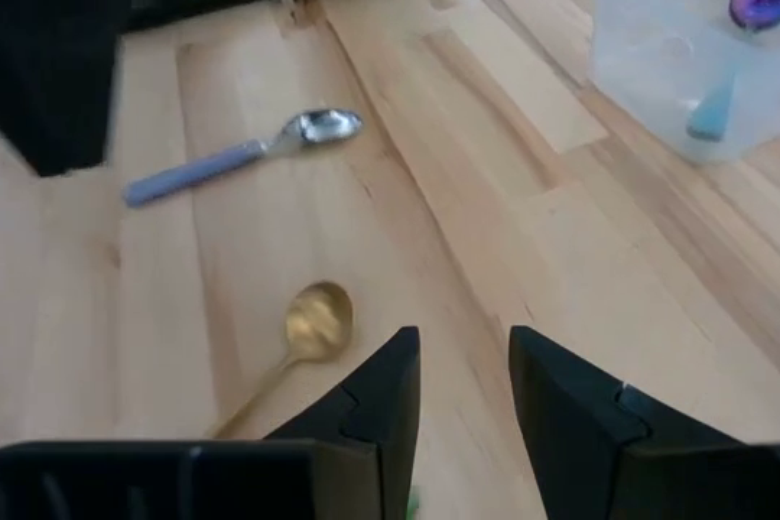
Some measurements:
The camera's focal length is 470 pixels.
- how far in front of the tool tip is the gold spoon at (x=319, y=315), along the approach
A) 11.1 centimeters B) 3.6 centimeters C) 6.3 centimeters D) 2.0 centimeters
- A)
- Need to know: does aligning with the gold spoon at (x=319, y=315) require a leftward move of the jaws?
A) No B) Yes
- B)
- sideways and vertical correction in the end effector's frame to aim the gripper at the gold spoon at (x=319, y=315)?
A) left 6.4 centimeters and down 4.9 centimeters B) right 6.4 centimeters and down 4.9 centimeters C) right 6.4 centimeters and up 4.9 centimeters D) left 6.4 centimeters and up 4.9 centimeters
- A)
